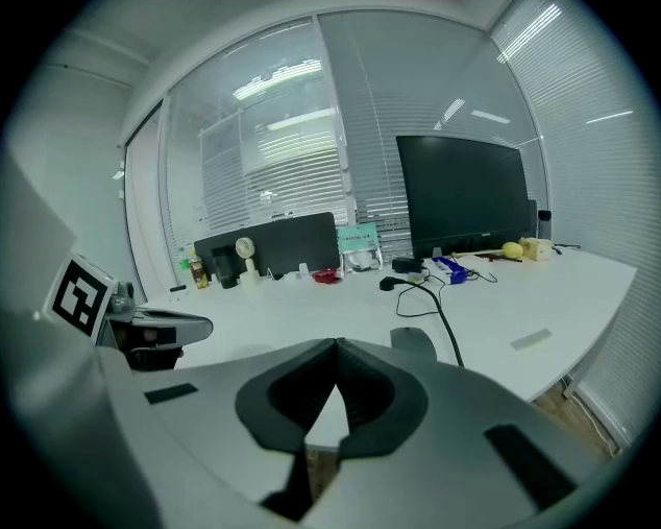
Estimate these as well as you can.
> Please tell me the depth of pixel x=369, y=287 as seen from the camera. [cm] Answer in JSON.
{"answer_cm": 46.2}
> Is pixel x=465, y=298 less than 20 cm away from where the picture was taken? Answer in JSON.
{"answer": false}
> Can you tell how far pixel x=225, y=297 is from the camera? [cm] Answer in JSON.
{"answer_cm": 55.2}
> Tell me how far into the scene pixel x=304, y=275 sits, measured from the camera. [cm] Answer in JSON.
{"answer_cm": 66.7}
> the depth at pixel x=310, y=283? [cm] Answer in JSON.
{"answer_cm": 58.1}
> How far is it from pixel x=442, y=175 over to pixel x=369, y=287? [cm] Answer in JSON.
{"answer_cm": 43.8}
